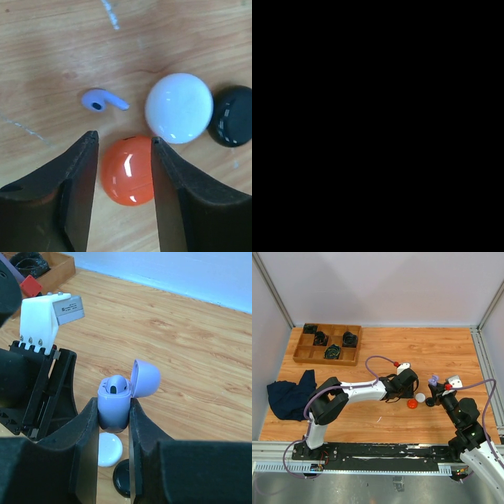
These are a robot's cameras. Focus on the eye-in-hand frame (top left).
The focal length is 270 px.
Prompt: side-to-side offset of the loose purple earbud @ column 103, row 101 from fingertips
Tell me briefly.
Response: Probably 13 mm to the left.

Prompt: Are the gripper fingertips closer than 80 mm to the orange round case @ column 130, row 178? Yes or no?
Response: Yes.

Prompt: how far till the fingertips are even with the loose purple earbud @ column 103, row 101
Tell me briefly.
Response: 31 mm from the fingertips.

